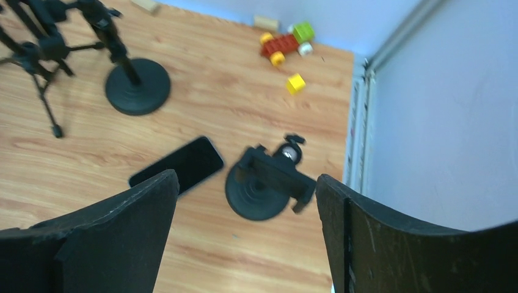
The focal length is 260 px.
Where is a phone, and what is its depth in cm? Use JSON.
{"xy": [196, 162], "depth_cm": 43.9}
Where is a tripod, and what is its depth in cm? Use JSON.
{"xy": [52, 50], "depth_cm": 24.7}
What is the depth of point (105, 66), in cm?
47.8
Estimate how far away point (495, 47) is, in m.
0.296
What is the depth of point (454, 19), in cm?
36.8
